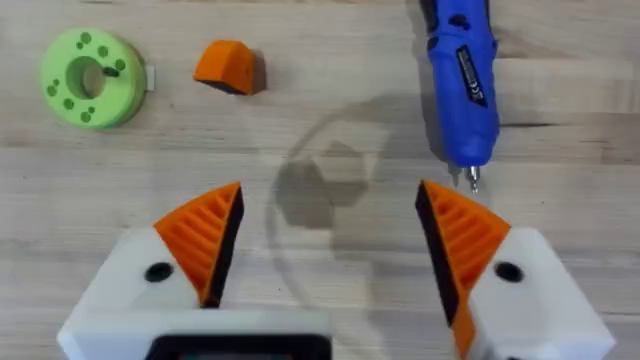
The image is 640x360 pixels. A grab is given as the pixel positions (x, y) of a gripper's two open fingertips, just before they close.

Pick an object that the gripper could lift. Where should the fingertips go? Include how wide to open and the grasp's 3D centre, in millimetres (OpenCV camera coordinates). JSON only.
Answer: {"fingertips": [[193, 92], [252, 42]], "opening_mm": 59, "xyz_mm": [-78, -82, 280]}

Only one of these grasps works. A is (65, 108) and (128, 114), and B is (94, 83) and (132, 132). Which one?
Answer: B

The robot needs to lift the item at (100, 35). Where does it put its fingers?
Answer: [[97, 73], [140, 130]]

